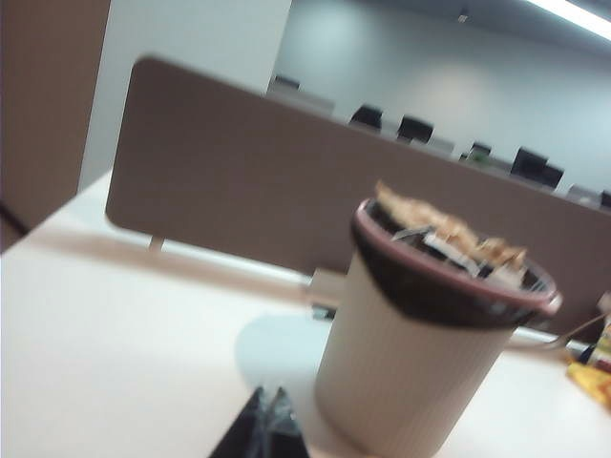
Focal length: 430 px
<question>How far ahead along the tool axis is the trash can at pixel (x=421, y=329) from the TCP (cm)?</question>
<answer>29.5 cm</answer>
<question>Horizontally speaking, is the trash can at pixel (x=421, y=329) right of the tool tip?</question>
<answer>Yep</answer>
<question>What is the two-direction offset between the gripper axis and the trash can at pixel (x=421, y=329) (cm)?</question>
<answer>Right by 12.3 cm, down by 24.2 cm</answer>
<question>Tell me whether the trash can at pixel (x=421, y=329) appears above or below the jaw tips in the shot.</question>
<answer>Above</answer>
